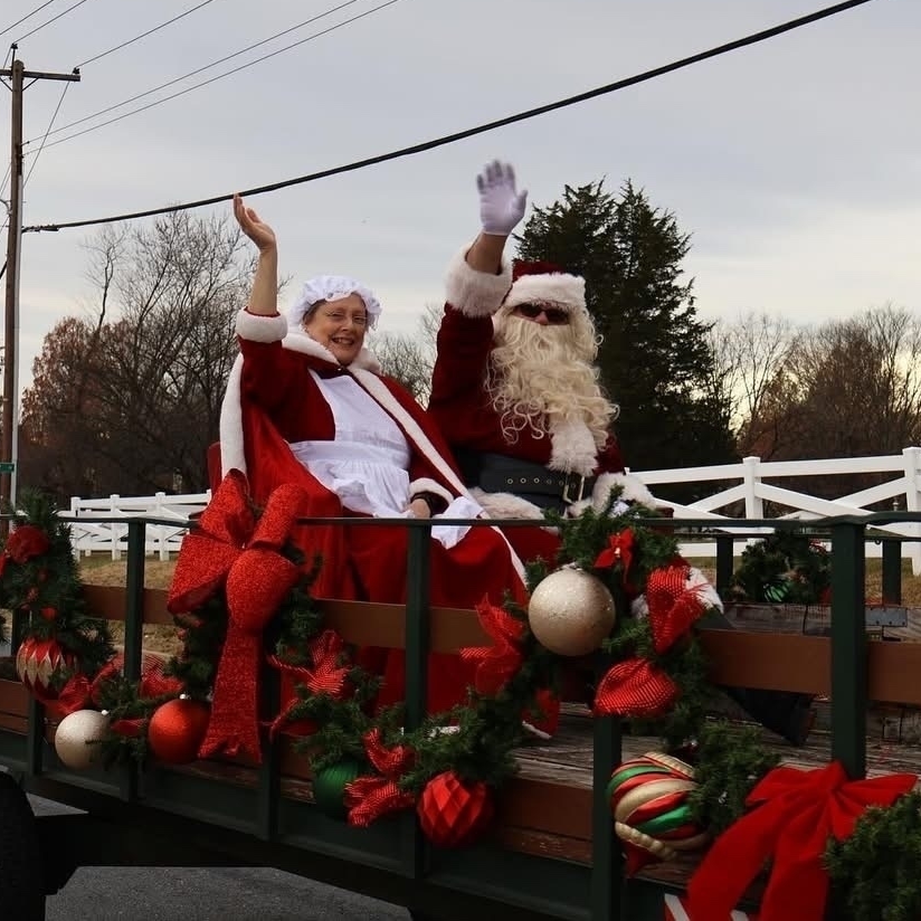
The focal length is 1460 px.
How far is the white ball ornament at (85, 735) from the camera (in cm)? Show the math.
Edges: (82, 709), (82, 769)
Real size ≈ 15.4 cm
Size in pixels = 769 - 709 = 60 px
Distance from the camera = focal length * real size / size in pixels = 1460 * 15.4 / 60 = 374.7 cm
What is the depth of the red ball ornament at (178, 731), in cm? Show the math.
Edges: (178, 697), (178, 764)
Real size ≈ 15.7 cm
Size in pixels = 764 - 697 = 67 px
Distance from the camera = focal length * real size / size in pixels = 1460 * 15.7 / 67 = 342.1 cm
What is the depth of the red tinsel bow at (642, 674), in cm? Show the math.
Edges: (690, 567), (618, 718)
Real size ≈ 27.6 cm
Size in pixels = sqrt((690 - 618)^2 + (718 - 567)^2) = 167 px
Distance from the camera = focal length * real size / size in pixels = 1460 * 27.6 / 167 = 241.3 cm
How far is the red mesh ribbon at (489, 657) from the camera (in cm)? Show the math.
Edges: (486, 601), (486, 695)
Real size ≈ 17.1 cm
Size in pixels = 695 - 601 = 94 px
Distance from the camera = focal length * real size / size in pixels = 1460 * 17.1 / 94 = 265.6 cm
